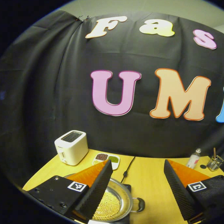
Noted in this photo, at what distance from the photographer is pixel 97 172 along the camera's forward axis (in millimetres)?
106

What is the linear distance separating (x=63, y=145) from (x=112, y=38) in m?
0.797

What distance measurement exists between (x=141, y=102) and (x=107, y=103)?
8.14 inches

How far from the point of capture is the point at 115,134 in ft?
2.127

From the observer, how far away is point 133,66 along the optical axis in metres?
0.537

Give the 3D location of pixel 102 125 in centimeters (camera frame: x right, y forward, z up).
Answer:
(-6.1, 66.7, -9.4)

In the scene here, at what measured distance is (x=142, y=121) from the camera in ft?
1.890

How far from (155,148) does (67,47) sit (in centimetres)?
110.9

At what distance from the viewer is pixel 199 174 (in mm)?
62

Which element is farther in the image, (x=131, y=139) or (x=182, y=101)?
(x=131, y=139)

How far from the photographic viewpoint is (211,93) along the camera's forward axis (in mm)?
401

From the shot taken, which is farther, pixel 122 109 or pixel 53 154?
pixel 53 154

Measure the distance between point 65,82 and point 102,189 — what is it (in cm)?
78.6

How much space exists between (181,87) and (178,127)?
26.6 centimetres

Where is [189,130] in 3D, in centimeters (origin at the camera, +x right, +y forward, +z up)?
(45.8, 49.2, -12.7)

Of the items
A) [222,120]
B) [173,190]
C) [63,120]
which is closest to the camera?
[173,190]

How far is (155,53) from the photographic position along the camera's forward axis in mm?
478

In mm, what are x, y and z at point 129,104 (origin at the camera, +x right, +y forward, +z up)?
(99, 585, 47)

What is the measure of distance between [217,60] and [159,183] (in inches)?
36.83

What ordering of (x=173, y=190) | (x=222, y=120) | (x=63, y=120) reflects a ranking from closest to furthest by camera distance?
1. (x=173, y=190)
2. (x=222, y=120)
3. (x=63, y=120)

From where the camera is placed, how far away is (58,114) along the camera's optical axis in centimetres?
75.4

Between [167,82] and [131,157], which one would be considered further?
[131,157]

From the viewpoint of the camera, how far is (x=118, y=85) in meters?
0.589
